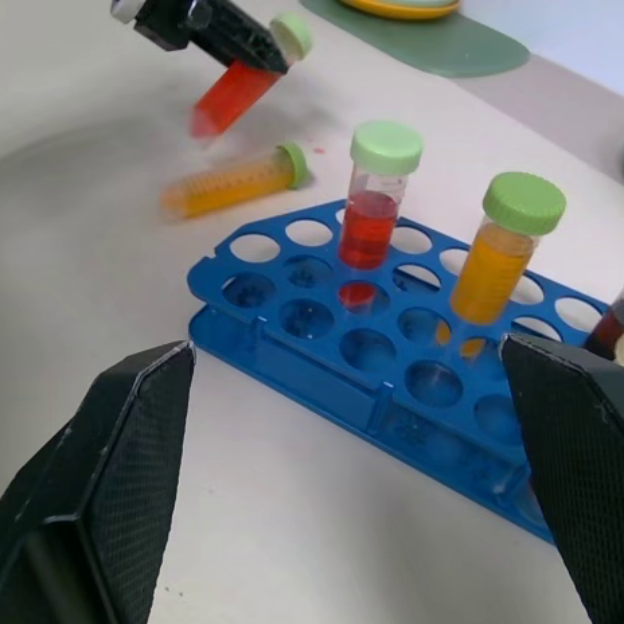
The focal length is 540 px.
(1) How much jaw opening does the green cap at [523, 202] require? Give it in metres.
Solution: Approximately 0.033 meters.
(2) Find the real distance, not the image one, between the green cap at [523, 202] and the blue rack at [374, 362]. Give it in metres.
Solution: Approximately 0.098 meters.
